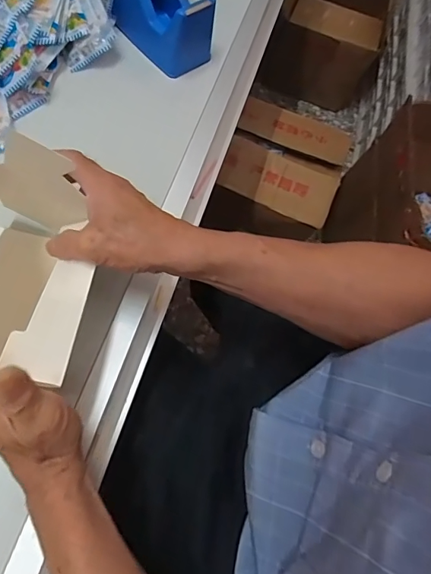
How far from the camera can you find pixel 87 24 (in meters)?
0.471

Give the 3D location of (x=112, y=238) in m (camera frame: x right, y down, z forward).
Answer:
(-0.078, -0.039, 0.326)

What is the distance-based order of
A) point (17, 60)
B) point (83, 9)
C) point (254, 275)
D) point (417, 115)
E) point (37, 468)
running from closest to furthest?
point (37, 468)
point (254, 275)
point (17, 60)
point (83, 9)
point (417, 115)

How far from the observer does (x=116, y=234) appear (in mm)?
327

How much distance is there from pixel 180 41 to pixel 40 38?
169 millimetres

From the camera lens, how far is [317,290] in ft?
1.207

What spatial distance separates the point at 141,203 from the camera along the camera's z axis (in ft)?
1.128

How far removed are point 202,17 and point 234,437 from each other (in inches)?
17.55

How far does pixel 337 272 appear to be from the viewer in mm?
367

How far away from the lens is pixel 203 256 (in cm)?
34.2

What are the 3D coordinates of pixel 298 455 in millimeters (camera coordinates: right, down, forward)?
(54, 113, 382)

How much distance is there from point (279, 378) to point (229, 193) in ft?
1.689

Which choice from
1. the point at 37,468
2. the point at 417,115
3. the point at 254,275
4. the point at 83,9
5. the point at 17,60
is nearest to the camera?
the point at 37,468

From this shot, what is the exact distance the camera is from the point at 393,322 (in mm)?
373

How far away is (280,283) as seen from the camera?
365 mm

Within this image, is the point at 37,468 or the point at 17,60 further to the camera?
the point at 17,60

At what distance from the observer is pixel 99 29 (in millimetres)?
473

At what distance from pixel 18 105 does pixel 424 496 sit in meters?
0.489

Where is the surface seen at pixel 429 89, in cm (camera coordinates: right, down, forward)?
(47.7, -45.6, 101.0)

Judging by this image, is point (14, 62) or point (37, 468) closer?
point (37, 468)

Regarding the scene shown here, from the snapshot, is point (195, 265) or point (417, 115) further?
point (417, 115)

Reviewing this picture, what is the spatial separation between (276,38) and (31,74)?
97.6 centimetres

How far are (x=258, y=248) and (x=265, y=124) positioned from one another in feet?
2.379
